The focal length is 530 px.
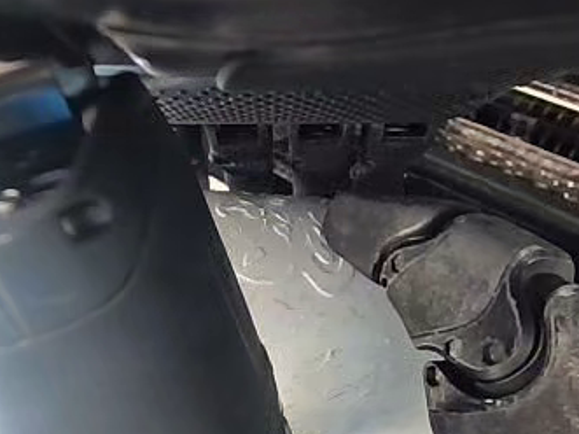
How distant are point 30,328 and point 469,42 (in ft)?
0.18

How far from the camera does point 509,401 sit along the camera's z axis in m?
0.08

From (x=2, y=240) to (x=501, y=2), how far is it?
0.05 m

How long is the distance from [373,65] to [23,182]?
38 mm

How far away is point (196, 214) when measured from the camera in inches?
2.51

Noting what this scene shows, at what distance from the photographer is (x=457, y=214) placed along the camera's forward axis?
9.4 cm

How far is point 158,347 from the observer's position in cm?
5.9

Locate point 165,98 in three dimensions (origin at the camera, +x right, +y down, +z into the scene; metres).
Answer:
(-0.016, -0.015, 0.066)

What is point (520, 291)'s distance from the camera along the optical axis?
0.256ft

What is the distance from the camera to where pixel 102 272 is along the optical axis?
53 mm

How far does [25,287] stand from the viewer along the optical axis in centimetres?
5.1

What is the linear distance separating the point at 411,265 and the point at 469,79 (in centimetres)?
3.9

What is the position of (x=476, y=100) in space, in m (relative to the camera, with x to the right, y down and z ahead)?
(0.023, -0.014, 0.066)

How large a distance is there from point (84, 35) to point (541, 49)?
0.151ft

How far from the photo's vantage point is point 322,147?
90 millimetres

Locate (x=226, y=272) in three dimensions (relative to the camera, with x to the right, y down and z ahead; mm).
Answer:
(-8, 8, 70)

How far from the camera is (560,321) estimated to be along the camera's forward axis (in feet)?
0.25

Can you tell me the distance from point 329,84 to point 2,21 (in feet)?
0.11
